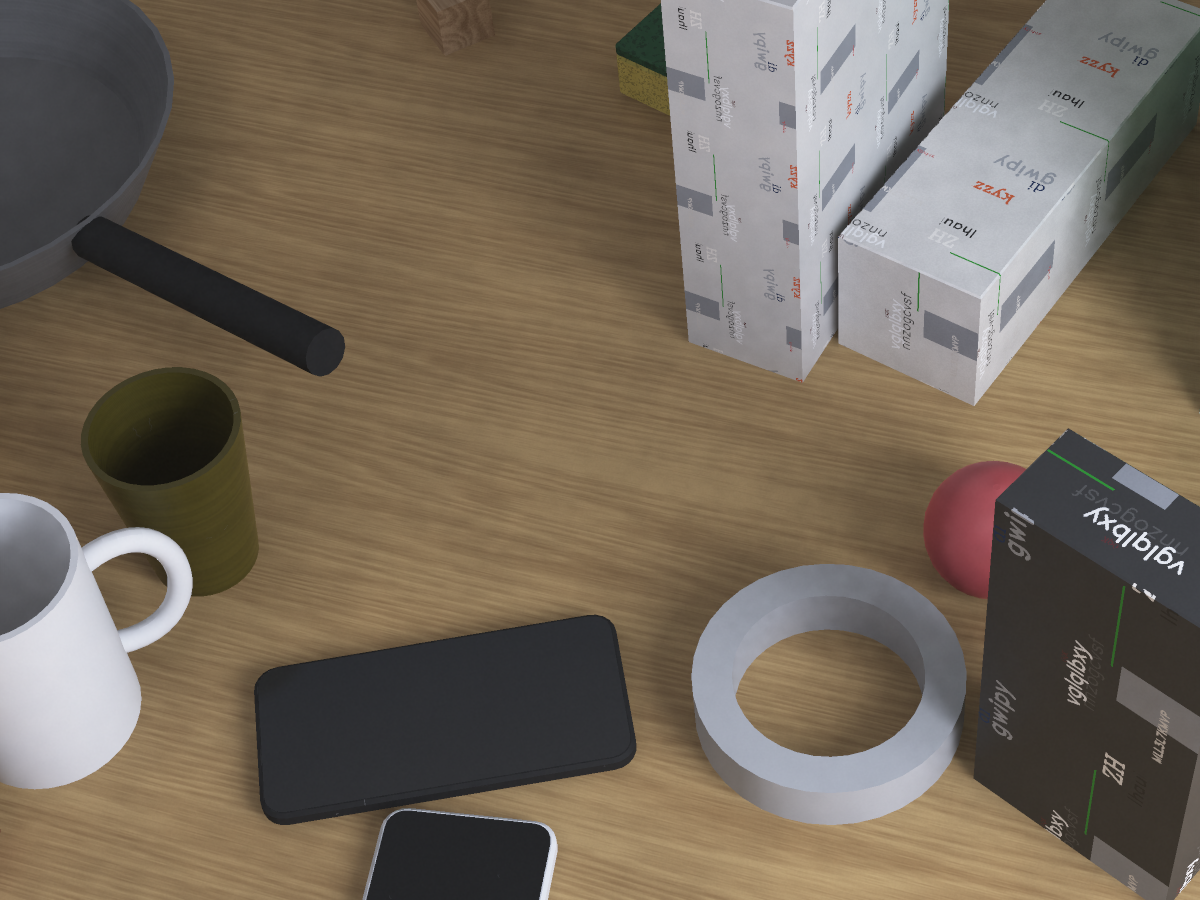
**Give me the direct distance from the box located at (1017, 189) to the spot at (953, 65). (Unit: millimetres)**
roughly 178 millimeters

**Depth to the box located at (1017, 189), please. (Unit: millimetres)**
I'd estimate 997 millimeters.

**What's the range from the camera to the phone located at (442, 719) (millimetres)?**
The phone located at (442, 719) sits about 923 millimeters away.

